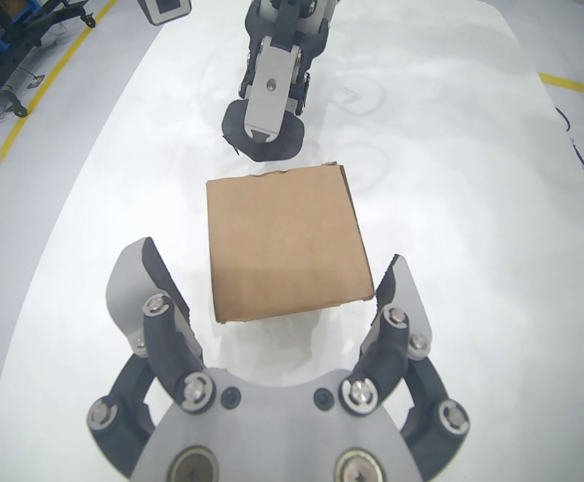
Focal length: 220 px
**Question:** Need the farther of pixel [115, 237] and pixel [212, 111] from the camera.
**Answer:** pixel [212, 111]

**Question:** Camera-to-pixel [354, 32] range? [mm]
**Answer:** approx. 305 mm

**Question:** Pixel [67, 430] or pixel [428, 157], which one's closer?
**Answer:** pixel [67, 430]

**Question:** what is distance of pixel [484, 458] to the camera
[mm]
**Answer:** approx. 138 mm

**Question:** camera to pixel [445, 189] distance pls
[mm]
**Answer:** approx. 216 mm

